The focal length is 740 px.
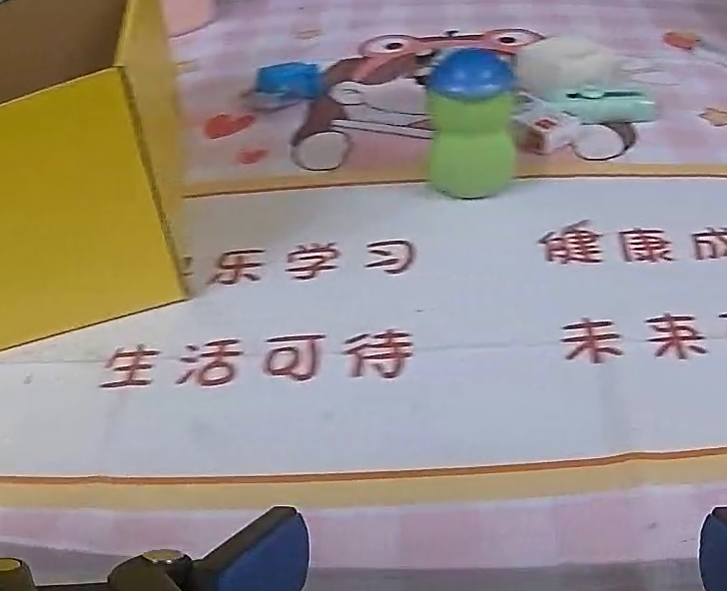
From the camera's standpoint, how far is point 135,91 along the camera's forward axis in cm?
29.1

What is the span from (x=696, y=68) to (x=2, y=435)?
0.514m

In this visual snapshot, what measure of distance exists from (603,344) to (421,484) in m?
0.102

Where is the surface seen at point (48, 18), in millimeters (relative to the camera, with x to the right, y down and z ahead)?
(-215, -183, 442)

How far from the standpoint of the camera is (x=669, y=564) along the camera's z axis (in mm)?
223

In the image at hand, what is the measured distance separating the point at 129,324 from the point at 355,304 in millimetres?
109

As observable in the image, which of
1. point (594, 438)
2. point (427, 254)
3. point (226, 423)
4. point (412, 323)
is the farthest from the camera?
point (427, 254)

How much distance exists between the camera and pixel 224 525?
0.257m

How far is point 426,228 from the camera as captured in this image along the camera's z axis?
376 millimetres

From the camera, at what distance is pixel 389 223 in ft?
1.257

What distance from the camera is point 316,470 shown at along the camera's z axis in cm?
27.1

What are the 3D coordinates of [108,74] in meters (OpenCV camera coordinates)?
(-0.102, -0.086, 0.273)

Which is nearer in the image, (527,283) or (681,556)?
(681,556)

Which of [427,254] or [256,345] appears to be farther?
[427,254]

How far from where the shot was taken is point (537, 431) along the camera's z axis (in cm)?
27.2

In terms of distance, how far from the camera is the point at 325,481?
0.874ft

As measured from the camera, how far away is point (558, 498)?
250 mm

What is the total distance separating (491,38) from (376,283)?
310 millimetres

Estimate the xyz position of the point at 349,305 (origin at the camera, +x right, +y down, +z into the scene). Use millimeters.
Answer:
(-7, 5, 337)

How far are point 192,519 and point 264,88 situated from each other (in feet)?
1.007

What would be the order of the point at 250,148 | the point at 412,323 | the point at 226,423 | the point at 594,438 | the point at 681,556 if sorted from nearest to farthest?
the point at 681,556 → the point at 594,438 → the point at 226,423 → the point at 412,323 → the point at 250,148

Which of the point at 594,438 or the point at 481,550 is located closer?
the point at 481,550

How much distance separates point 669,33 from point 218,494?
52.0 cm
